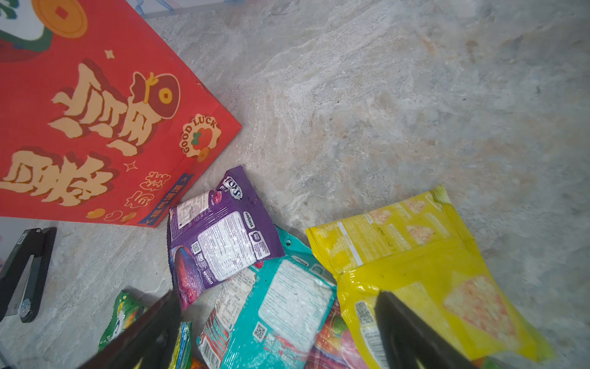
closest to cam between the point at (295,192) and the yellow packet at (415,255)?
the yellow packet at (415,255)

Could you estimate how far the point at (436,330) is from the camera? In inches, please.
roughly 5.3 inches

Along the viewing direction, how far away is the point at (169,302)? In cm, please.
roughly 8.5 centimetres

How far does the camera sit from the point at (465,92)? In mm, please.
roughly 231 millimetres

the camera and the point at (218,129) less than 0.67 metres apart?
yes

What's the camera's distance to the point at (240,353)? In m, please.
roughly 0.202 metres

